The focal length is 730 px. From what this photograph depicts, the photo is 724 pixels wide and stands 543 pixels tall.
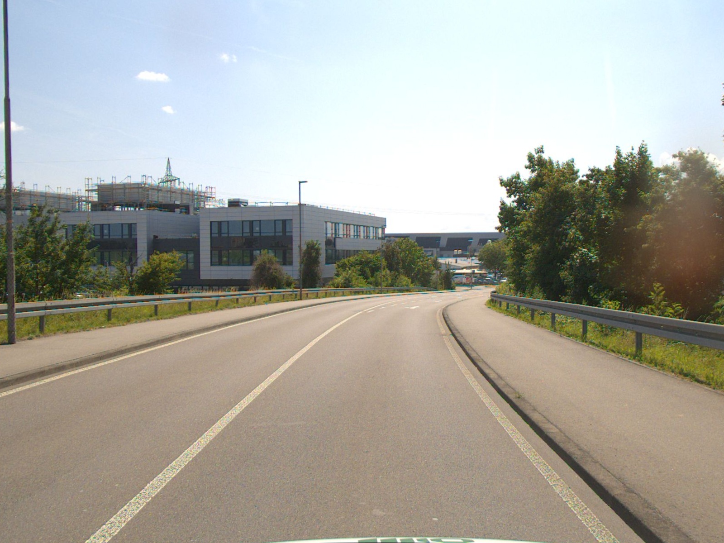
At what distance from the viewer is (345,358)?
13.7m

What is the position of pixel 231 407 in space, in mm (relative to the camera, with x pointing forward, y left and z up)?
(8350, 1482, -1476)

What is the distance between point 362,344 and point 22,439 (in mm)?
10444

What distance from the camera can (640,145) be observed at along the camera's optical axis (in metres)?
23.8

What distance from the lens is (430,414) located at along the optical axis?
26.2 feet

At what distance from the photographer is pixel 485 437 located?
6.81 meters

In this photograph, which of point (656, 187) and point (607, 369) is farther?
point (656, 187)

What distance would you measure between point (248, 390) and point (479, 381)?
3446 millimetres

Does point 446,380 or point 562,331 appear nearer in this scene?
point 446,380

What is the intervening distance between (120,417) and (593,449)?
188 inches

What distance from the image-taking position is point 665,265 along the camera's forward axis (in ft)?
69.7

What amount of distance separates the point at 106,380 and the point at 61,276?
53.0 feet

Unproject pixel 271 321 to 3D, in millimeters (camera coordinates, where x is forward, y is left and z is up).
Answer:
(25771, 3169, -1655)

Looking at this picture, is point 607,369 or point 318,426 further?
point 607,369

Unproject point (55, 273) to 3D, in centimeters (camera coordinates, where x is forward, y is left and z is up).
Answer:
(2444, 1014, -5)

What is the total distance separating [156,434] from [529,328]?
48.1 ft

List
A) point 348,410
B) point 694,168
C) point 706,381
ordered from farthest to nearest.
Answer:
point 694,168 > point 706,381 > point 348,410

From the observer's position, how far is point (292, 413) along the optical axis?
26.1 feet

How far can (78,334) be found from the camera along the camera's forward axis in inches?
690

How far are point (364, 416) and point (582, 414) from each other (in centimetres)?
231

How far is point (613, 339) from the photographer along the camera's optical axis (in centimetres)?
1495

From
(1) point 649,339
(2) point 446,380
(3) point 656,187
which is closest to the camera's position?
(2) point 446,380

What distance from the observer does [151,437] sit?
677 centimetres
